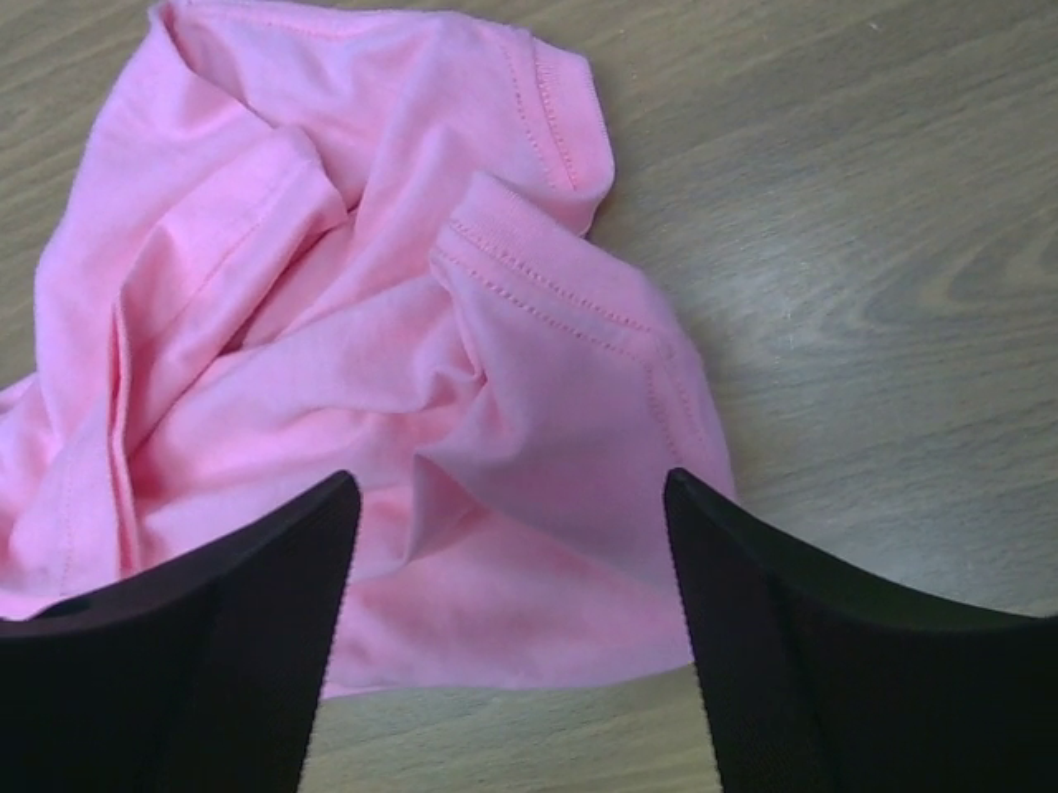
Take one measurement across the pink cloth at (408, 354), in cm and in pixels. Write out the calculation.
Real span ≈ 19.4 cm
Edges: (37, 332), (702, 373)
Span in pixels = sqrt((702 - 37)^2 + (373 - 332)^2) = 666 px
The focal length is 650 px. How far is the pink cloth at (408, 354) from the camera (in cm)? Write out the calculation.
Depth = focal length * real span / span in pixels = 650 * 19.4 / 666 = 18.9 cm
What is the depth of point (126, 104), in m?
0.200
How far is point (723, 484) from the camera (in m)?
0.173
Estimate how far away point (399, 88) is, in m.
0.187
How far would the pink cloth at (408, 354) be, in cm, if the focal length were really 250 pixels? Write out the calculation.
Depth = focal length * real span / span in pixels = 250 * 19.4 / 666 = 7.3 cm
